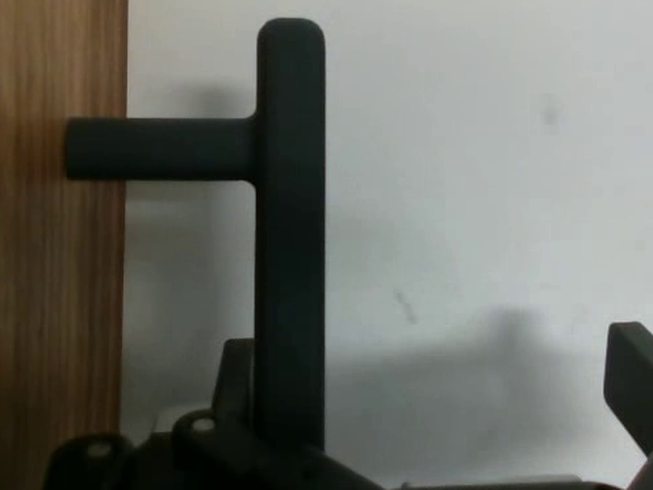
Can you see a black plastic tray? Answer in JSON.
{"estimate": false}
